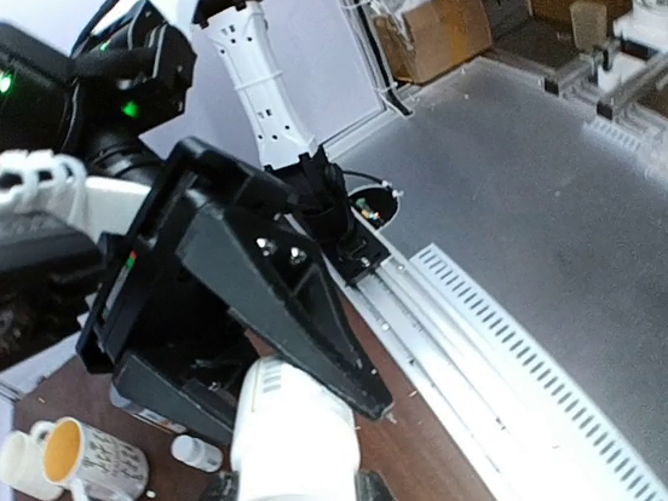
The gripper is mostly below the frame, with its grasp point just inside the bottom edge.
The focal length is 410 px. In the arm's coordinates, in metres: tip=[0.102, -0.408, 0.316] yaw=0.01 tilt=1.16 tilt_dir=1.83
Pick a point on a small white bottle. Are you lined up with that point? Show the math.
Small white bottle: pixel (193, 451)
Going straight down, the gripper lands at: (296, 493)
Gap right in the picture ≈ -0.258 m
Gap up in the picture ≈ 0.093 m
Picture right, in the arm's axes = (cos(yaw), sin(yaw)) = (cos(0.01), sin(0.01)) = (1.000, 0.010)
Picture up, in the arm's axes = (-sin(yaw), cos(yaw)) = (-0.010, 1.000)
Move = gap right * picture right + gap up * picture up = -0.258 * (1.000, 0.010) + 0.093 * (-0.010, 1.000) = (-0.259, 0.090) m
New position = tip + move = (0.102, -0.408) + (-0.259, 0.090) = (-0.157, -0.318) m
Length of the move = sqrt((-0.259)^2 + 0.090^2) = 0.274 m
Lined up (within 0.02 m)? 0.274 >= 0.02, so no
